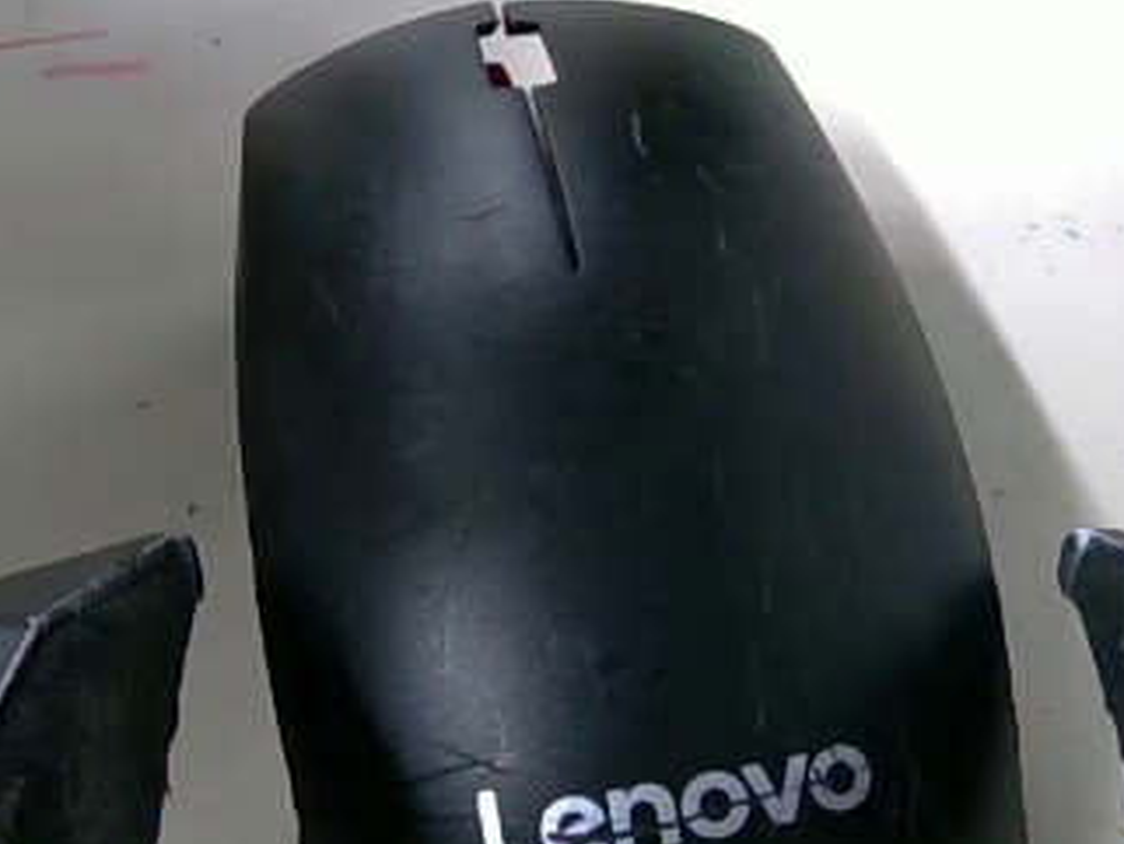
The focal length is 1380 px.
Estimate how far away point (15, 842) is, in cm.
6.8
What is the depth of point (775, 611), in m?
0.095
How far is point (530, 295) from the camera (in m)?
0.111
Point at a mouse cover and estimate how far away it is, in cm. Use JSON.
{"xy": [625, 646], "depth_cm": 9.4}
